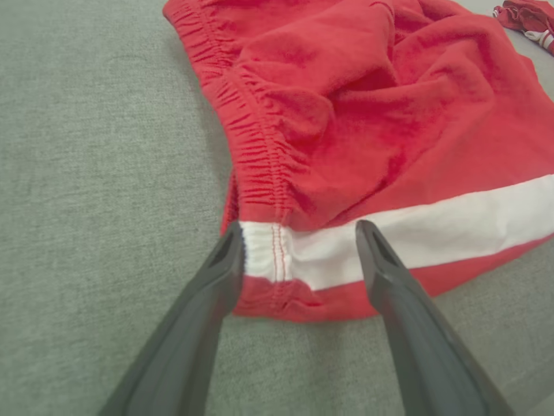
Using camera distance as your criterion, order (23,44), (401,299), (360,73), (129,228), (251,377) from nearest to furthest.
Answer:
(401,299) → (251,377) → (129,228) → (360,73) → (23,44)

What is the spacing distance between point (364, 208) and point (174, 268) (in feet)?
0.288

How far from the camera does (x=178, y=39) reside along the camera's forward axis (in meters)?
0.193

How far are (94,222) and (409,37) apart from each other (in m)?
0.224

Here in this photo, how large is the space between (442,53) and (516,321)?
172mm

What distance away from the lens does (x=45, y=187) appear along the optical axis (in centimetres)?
11.9

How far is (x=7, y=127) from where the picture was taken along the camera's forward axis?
0.436 feet

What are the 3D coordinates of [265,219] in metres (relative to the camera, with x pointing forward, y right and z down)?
(0.107, -0.004, 0.005)

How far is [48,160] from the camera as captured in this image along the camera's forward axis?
0.126 metres

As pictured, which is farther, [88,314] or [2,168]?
[2,168]

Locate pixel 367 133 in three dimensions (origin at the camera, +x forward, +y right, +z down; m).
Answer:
(0.153, 0.050, -0.041)

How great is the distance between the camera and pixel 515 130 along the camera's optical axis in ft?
0.630

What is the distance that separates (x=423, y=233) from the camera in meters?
0.133

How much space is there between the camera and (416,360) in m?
0.061

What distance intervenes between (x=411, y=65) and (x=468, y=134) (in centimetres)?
6.2

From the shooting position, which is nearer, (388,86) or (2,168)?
(2,168)

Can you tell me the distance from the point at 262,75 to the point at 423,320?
11.8 cm

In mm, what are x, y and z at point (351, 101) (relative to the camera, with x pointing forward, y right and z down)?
(148, 40, -57)

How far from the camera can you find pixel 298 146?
127 mm

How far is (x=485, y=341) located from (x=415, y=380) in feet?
0.301

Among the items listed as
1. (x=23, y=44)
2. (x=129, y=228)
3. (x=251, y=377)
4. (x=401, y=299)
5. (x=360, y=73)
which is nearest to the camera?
(x=401, y=299)

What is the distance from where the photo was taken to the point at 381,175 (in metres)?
0.142

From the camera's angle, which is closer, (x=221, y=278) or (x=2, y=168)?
(x=221, y=278)
